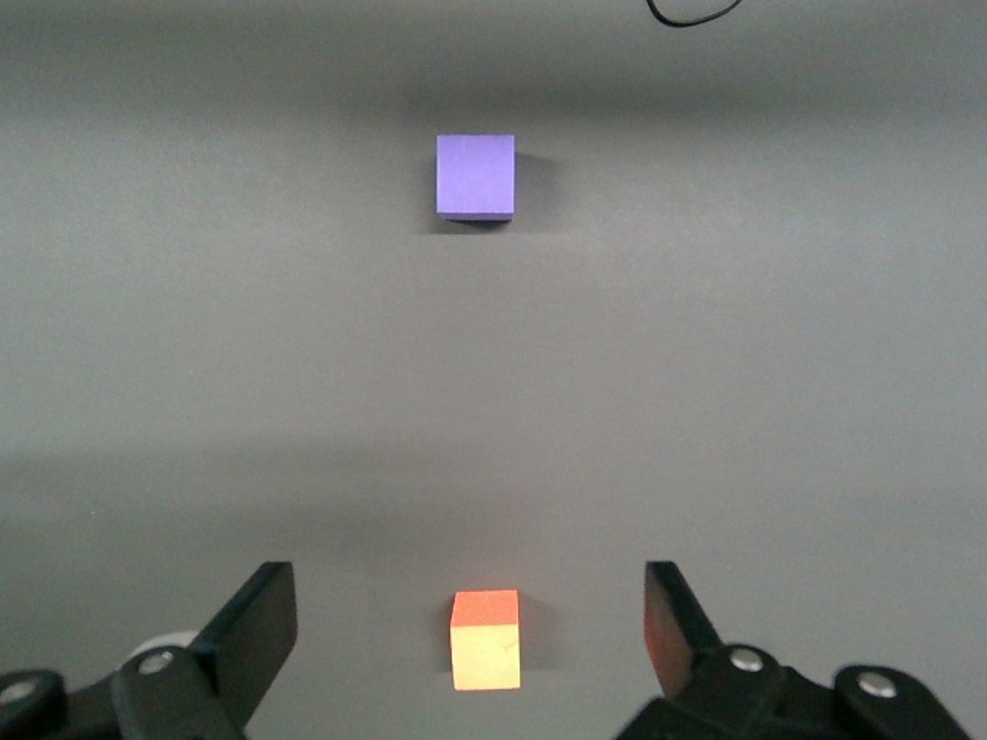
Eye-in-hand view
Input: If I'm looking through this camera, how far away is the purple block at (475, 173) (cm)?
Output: 46.5 centimetres.
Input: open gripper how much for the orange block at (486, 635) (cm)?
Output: 6.4 centimetres.
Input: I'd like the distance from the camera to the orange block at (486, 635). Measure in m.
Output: 0.532 metres.
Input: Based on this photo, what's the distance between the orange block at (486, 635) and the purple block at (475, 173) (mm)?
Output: 397 millimetres.
